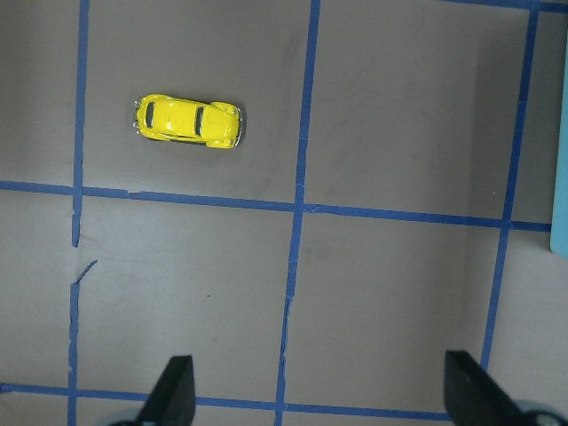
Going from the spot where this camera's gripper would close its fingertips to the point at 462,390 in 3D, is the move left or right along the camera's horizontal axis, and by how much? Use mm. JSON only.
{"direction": "right", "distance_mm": 44}

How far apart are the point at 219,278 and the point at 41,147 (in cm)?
24.3

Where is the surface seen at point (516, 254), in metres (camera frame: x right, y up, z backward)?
(0.263, -0.051, -0.475)

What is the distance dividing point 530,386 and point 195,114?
1.655ft

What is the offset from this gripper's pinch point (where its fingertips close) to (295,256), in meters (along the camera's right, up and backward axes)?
(-0.004, 0.007, -0.311)

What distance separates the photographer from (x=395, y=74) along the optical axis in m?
0.447

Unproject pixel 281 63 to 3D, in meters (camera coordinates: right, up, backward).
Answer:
(-0.008, 0.159, -0.443)

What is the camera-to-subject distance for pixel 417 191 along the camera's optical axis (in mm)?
463

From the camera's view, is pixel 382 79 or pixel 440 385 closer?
pixel 382 79

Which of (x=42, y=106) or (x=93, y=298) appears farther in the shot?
(x=93, y=298)

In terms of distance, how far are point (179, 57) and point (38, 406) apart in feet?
1.446

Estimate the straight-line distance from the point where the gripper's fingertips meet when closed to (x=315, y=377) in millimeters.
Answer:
359

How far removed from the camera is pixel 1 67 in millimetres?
436

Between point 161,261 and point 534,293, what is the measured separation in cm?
43.7

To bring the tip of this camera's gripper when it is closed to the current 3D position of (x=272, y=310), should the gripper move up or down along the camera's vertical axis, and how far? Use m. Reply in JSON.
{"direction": "down", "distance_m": 0.057}

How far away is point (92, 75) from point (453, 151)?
403mm

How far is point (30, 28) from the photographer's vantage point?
43.2 cm

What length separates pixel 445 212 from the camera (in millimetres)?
467

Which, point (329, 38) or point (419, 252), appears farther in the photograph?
point (419, 252)

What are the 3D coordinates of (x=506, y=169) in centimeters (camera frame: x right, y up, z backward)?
(24.5, 4.5, -46.2)

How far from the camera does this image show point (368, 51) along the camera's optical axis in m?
0.443

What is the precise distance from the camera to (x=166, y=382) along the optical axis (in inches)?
4.86

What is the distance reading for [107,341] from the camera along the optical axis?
478mm

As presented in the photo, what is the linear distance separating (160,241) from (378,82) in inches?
11.85

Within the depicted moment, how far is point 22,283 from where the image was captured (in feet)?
1.531
